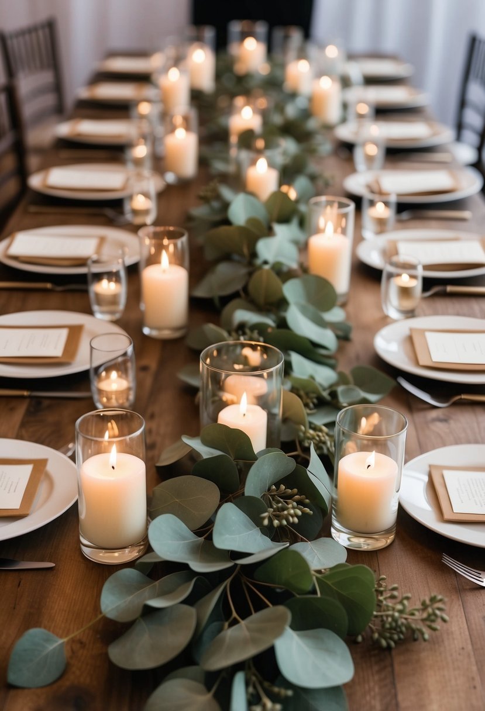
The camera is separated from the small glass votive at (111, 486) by 1.3 meters.
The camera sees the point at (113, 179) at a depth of 2.3 meters.
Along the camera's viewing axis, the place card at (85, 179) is 2.3 meters out.
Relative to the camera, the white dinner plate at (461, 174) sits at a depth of 2.3 meters.
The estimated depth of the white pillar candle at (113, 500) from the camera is 1.3 meters.
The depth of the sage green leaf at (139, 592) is 1.2 meters.
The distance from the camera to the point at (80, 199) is 2.2 meters.
